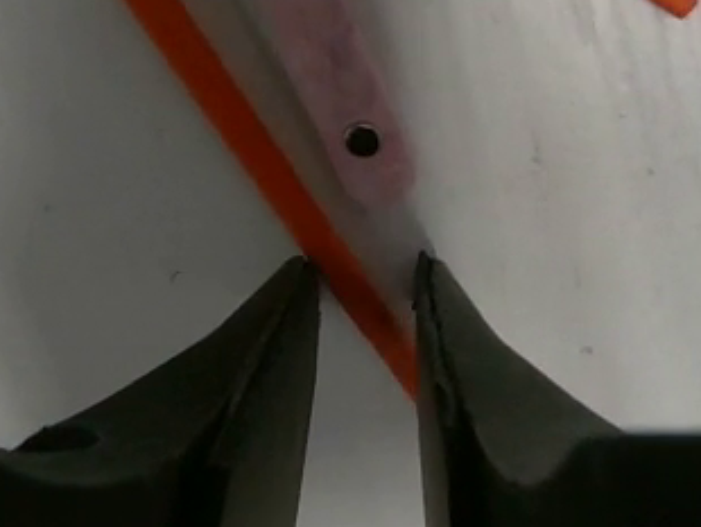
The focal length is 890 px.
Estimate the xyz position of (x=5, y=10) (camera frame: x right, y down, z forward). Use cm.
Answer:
(-5.1, -3.7, 13.0)

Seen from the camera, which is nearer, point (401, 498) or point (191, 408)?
point (191, 408)

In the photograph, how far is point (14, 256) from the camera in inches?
5.91

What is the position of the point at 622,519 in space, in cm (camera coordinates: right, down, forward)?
(1.1, 1.0, 3.6)

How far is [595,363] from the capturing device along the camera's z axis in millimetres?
157

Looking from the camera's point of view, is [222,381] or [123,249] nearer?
[222,381]

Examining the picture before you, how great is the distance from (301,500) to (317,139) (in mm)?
75

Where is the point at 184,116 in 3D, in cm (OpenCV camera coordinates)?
(-2.6, -2.3, 13.7)

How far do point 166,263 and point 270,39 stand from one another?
0.04m

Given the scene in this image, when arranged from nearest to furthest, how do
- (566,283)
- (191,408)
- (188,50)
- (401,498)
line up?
(191,408) < (188,50) < (566,283) < (401,498)

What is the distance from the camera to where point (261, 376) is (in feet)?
0.34

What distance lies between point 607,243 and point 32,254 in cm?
9.5

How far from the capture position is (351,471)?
0.17m

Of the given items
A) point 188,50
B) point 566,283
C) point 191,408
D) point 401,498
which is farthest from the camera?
point 401,498

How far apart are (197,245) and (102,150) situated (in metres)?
0.02

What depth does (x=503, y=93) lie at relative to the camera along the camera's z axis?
133 millimetres

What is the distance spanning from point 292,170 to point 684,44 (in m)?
0.06

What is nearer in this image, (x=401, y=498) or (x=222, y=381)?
(x=222, y=381)

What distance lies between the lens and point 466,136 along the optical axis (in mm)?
137

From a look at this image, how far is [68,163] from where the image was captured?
14.2cm

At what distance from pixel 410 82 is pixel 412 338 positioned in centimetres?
4.6

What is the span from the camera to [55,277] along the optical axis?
15.2cm

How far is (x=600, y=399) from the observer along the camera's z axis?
0.16 metres
